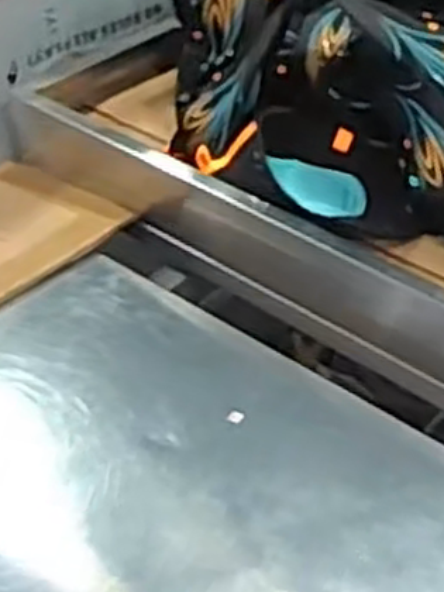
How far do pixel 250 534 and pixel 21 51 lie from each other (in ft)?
2.071

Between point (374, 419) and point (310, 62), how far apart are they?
371 mm

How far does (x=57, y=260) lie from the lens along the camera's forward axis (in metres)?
0.943

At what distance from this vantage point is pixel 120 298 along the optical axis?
91.8cm

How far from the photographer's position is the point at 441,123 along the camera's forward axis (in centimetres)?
83.4

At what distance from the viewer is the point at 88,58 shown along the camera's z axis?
3.803 ft

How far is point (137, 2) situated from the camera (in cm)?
119.5

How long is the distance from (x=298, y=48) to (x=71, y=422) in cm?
43.6

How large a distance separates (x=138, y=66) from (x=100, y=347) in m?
0.433

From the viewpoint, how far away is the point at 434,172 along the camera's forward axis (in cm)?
84.1

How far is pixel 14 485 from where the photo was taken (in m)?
0.746

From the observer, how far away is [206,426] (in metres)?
0.777

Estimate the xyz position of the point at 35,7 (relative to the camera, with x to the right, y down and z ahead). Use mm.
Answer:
(-194, -302, 1096)

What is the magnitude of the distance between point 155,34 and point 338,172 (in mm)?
366

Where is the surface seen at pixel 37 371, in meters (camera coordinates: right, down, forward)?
(-0.149, 0.061, 0.843)

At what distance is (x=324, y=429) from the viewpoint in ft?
2.489

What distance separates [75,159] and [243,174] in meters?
0.205

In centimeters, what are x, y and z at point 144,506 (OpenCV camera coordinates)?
(-5.4, 14.8, 72.0)
